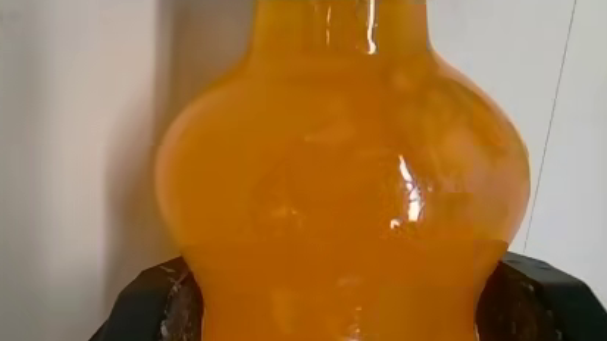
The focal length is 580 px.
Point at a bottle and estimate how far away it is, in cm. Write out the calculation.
Pixel: (344, 304)
Edge pixels: (163, 216), (523, 216)
Apparent size = 523 − 163 = 360 px
True size ≈ 5.5 cm
Distance from the camera = focal length × true size / apparent size = 580 × 5.5 / 360 = 8.9 cm
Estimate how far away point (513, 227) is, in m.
0.087
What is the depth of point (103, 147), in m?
0.096
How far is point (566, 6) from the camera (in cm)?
25.9
